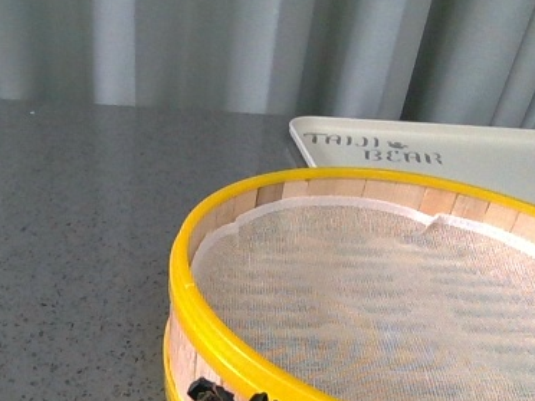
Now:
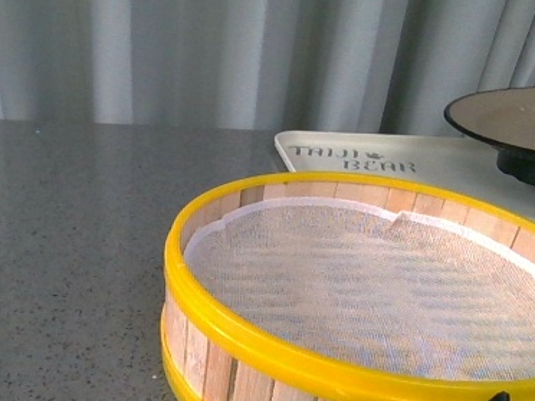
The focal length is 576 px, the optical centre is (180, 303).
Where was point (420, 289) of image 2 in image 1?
[462, 307]
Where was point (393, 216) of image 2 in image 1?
[428, 219]
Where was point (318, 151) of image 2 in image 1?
[336, 139]
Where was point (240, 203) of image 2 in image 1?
[256, 202]
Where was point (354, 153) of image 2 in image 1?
[375, 141]
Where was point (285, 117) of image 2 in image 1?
[299, 100]
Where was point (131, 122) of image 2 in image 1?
[134, 104]
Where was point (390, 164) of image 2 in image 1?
[414, 155]
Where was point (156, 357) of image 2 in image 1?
[157, 383]
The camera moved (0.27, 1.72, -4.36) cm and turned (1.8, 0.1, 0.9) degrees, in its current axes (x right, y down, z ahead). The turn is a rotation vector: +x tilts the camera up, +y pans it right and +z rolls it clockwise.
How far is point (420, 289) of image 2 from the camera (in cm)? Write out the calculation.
Same point in image 1: (462, 307)
Lens distortion: small
With the camera's turn undone = (462, 307) rotated by (-1.8, -0.1, -0.9) degrees = (461, 321)
Parallax in x = 461 − 420 = 41 px
Pixels from centre = 461 − 180 = 281 px
Depth = (focal length × move right − pixels from centre × move ahead) ÷ parallax = (576 × 0.27 − 281 × (-4.36)) ÷ 41 = (155.52 − (-1225.16)) ÷ 41 = 1380.68 ÷ 41 = 33.7 cm
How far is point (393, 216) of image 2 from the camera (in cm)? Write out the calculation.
Same point in image 1: (428, 219)
Lens distortion: small
With the camera's turn undone = (428, 219) rotated by (-1.8, -0.1, -0.9) degrees = (425, 234)
Parallax in x = 425 − 393 = 32 px
Pixels from centre = 425 − 180 = 245 px
Depth = (focal length × move right − pixels from centre × move ahead) ÷ parallax = (576 × 0.27 − 245 × (-4.36)) ÷ 32 = (155.52 − (-1068.2)) ÷ 32 = 1223.72 ÷ 32 = 38.2 cm
